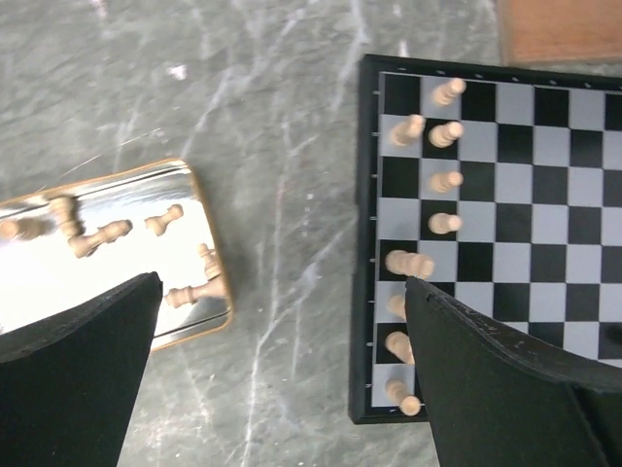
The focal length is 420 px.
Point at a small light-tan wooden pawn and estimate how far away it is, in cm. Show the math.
Pixel: (407, 403)
Edges: (388, 381), (417, 414)
Span in pixels = √((417 - 388)² + (414 - 381)²) = 44 px
True span ≈ 3.2 cm
Depth = focal length × true span / span in pixels = 420 × 3.2 / 44 = 30.5 cm
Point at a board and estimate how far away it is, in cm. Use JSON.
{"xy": [556, 260], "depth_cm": 33.8}
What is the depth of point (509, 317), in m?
0.33
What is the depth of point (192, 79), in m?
0.32
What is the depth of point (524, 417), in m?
0.07
